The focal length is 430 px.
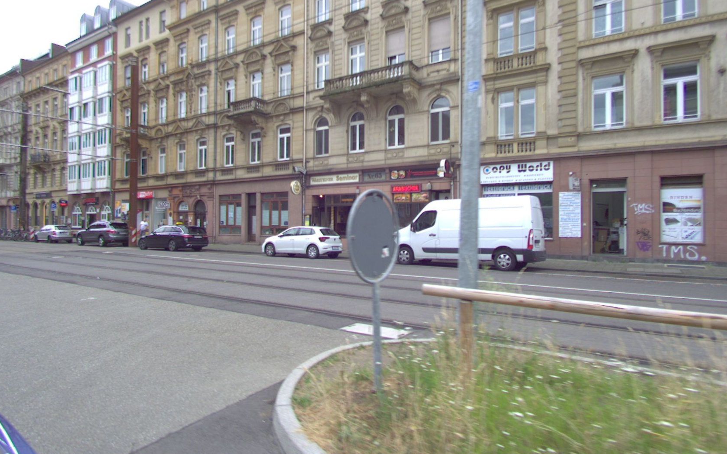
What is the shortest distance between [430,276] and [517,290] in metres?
3.05

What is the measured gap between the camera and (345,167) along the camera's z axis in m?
23.5

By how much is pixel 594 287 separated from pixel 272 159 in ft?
67.8

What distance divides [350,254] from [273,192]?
309 inches

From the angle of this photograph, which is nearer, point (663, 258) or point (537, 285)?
point (537, 285)

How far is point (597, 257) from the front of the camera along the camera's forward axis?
17.1 meters

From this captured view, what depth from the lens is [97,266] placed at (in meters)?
14.0

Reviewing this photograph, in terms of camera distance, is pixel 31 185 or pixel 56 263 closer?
pixel 56 263

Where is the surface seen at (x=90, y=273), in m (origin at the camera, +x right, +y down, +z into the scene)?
(-7.62, 1.27, 11.74)

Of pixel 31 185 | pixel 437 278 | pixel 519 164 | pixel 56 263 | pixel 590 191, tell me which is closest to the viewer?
pixel 437 278

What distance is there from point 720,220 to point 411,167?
1192cm

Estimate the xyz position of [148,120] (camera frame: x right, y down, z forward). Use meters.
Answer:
(-17.55, -8.44, 34.08)

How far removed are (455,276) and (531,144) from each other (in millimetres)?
9275

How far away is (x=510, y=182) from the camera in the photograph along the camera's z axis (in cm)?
1917

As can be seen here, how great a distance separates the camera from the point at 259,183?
2728 cm

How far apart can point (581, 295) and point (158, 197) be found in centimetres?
3256

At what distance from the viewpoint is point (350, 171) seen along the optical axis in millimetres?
23429

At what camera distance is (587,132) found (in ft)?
57.4

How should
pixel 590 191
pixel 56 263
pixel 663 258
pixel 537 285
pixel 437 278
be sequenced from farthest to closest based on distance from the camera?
1. pixel 590 191
2. pixel 663 258
3. pixel 56 263
4. pixel 437 278
5. pixel 537 285

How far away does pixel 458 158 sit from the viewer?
20109 mm

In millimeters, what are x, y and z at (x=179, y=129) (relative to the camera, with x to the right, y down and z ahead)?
(-13731, -7071, 31394)

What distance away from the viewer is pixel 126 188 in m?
35.5

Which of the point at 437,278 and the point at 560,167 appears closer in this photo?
the point at 437,278
